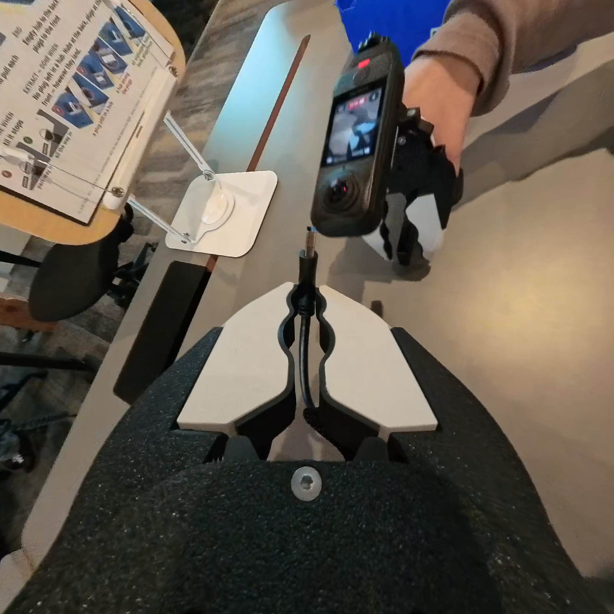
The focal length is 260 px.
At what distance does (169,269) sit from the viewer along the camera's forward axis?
486 mm

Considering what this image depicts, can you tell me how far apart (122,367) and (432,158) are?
0.541 m

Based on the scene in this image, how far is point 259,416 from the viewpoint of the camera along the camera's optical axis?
0.065 metres

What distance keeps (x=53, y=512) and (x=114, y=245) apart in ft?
3.453

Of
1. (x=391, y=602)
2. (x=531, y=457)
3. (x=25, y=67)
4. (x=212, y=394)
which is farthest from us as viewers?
(x=25, y=67)

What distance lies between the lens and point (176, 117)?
222.1 cm

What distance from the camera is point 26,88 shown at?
0.844ft

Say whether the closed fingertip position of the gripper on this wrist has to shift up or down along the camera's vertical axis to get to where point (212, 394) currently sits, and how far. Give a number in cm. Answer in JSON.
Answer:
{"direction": "down", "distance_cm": 3.4}

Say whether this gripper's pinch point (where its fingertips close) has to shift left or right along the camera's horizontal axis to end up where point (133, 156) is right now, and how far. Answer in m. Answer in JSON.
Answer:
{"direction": "left", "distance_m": 0.209}

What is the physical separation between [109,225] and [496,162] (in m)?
0.466

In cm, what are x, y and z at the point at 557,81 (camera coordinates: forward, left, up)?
(30.2, -29.4, 26.4)

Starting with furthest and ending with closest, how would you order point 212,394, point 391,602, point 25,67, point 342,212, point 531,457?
1. point 25,67
2. point 531,457
3. point 342,212
4. point 212,394
5. point 391,602

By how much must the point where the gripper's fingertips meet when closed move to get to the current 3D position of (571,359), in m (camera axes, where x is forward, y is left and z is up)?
(0.082, -0.232, -0.056)

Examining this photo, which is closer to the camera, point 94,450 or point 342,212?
point 342,212

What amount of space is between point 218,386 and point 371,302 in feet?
0.861

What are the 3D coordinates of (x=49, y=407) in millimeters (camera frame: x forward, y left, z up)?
(1675, 1675, -652)

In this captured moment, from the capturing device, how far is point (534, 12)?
0.176 metres

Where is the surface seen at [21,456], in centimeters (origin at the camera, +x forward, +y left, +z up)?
(153.3, 169.6, -89.1)

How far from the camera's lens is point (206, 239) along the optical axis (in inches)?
18.26

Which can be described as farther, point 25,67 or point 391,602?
point 25,67

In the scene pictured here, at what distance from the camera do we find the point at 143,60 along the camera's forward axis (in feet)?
1.088

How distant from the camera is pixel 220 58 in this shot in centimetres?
223.3

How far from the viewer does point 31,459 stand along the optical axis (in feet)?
5.094

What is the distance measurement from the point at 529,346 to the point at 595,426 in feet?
0.237

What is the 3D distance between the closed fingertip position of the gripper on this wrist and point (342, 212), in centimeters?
5.2

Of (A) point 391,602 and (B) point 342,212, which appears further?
(B) point 342,212

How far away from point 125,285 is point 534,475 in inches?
65.72
